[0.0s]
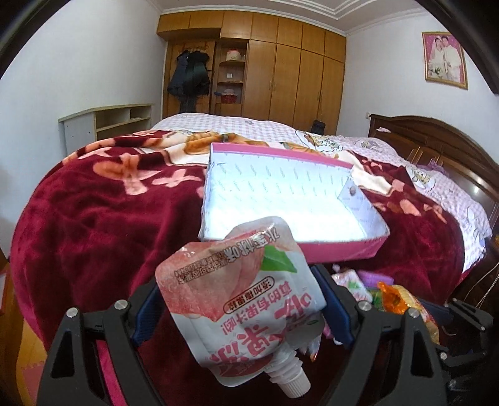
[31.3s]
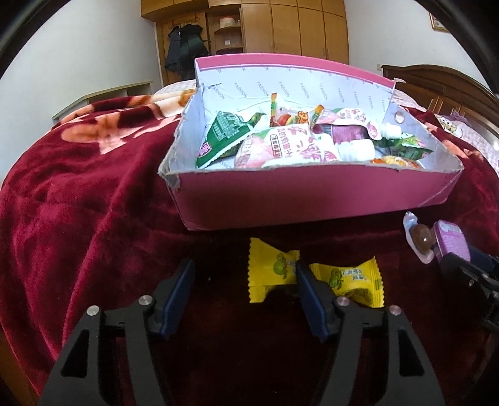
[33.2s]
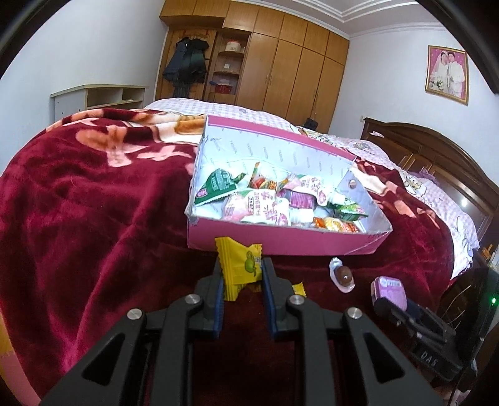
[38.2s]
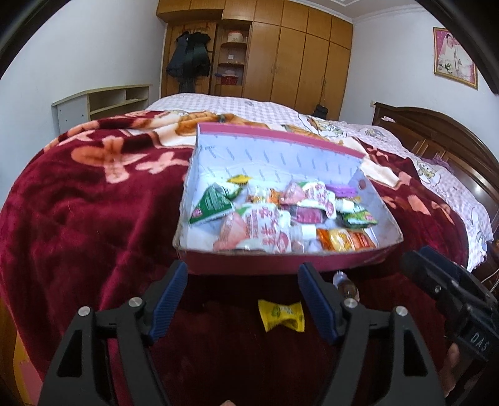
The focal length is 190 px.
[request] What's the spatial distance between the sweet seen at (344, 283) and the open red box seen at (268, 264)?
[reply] 0.110 m
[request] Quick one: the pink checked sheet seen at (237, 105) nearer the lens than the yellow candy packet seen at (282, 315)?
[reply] No
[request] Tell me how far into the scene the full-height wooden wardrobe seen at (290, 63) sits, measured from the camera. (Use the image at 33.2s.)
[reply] 2.168 m
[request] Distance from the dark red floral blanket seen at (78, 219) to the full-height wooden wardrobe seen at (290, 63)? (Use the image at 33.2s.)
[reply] 3.192 m
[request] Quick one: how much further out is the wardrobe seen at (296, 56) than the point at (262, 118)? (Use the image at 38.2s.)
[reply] 1.209 m
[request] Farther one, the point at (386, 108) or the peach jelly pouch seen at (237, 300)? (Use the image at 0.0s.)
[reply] The point at (386, 108)
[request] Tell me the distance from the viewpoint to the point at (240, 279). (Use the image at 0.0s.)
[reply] 0.081 m
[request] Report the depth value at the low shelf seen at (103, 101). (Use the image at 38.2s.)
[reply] 1.005 m
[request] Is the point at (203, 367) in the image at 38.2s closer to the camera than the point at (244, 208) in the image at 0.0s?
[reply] Yes
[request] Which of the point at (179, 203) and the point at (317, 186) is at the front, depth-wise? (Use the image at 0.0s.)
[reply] The point at (179, 203)
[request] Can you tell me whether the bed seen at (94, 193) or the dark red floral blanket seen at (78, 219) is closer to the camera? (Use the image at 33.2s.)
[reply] The dark red floral blanket
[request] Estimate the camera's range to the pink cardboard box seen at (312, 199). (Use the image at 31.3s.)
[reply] 0.102 m
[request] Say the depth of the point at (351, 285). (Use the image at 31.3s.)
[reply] 0.090 m
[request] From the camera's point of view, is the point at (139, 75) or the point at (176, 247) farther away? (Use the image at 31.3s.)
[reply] The point at (139, 75)
